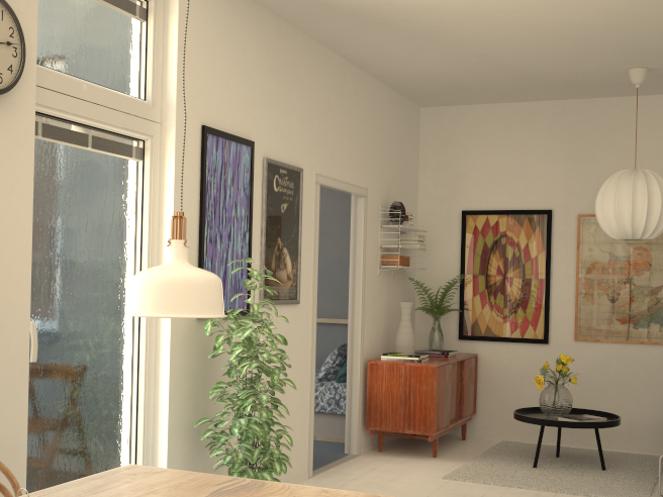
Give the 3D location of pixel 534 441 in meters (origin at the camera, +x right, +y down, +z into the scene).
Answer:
(1.72, 1.64, 7.54)

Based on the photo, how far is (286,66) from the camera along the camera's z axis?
557cm

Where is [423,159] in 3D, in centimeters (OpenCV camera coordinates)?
(83, -80, 804)

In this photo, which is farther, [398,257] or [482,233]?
[482,233]

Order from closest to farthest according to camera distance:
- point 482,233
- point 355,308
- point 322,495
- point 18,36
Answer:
point 322,495 → point 18,36 → point 355,308 → point 482,233

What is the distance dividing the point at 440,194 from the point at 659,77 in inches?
82.6

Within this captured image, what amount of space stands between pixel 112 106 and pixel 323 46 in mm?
2308

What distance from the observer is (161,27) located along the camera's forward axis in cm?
446

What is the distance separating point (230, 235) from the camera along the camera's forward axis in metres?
4.91

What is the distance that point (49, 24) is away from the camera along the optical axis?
12.4 ft

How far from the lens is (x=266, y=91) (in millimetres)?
5321

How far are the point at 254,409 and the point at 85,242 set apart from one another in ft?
3.81

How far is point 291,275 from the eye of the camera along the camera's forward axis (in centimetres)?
562

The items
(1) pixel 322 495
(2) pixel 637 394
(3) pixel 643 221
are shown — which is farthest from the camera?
(2) pixel 637 394

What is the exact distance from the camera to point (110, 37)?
415 cm

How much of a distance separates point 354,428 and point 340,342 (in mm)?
1627

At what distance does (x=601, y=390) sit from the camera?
735cm

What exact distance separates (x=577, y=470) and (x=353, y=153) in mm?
2800

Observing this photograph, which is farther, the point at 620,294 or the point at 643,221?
the point at 620,294

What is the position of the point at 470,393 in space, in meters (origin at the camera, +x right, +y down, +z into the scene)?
(1.18, 1.23, 7.53)

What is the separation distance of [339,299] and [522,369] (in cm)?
179

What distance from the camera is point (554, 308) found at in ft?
24.7

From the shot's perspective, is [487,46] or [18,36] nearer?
[18,36]
